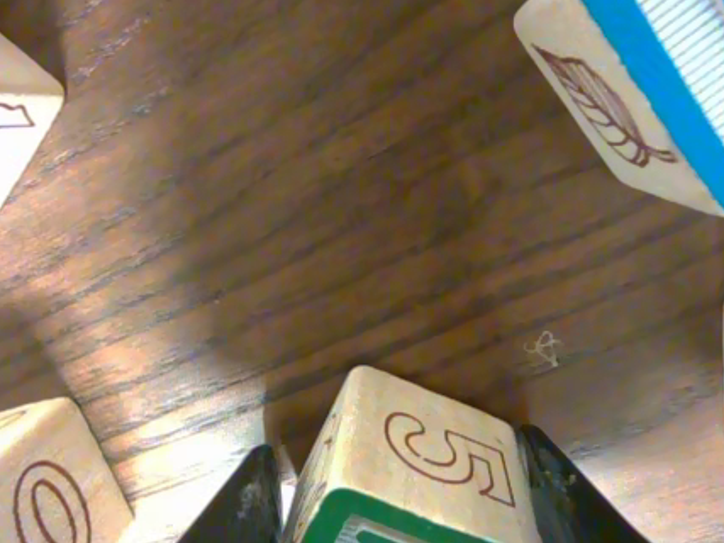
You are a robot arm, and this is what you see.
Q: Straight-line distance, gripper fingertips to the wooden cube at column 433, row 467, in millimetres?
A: 24 millimetres
